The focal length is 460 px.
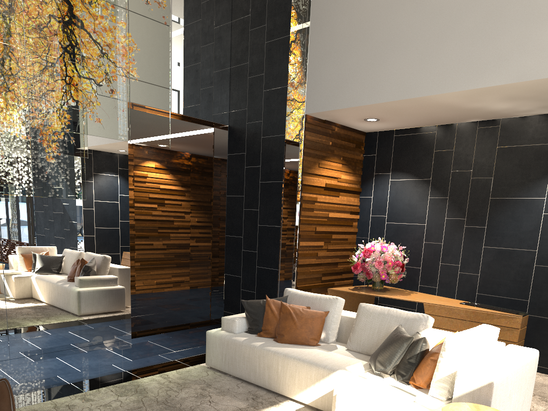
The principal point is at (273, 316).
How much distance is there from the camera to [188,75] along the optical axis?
19.0ft

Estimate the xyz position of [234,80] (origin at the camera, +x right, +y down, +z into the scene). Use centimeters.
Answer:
(-54, -317, 619)

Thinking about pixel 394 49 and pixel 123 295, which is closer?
pixel 394 49

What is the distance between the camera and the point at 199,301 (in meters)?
8.66

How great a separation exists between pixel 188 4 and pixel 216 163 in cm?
191

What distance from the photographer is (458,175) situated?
18.3 ft

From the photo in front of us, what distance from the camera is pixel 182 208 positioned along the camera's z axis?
9489 mm

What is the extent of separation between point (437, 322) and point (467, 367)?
221 cm

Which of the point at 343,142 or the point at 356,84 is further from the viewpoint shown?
the point at 343,142

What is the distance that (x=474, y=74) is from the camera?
4.13 m

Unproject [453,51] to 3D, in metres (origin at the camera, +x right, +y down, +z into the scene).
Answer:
(1.65, -2.43, 4.23)

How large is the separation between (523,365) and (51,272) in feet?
15.0

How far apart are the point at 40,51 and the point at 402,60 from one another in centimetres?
329

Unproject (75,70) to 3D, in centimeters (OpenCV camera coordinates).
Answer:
(-170, -210, 394)

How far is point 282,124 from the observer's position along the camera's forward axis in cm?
572

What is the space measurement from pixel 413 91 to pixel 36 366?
4653mm

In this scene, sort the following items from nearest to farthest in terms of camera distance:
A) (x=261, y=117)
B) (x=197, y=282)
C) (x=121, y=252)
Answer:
(x=121, y=252) → (x=261, y=117) → (x=197, y=282)

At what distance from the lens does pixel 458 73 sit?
4226 millimetres

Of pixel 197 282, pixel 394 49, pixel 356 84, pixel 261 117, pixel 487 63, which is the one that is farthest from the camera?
pixel 197 282

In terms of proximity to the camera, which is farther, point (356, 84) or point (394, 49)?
point (356, 84)

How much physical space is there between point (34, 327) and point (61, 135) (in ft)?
6.87

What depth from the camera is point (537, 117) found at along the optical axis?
16.3 feet

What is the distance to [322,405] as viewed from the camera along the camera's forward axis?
3.80 metres
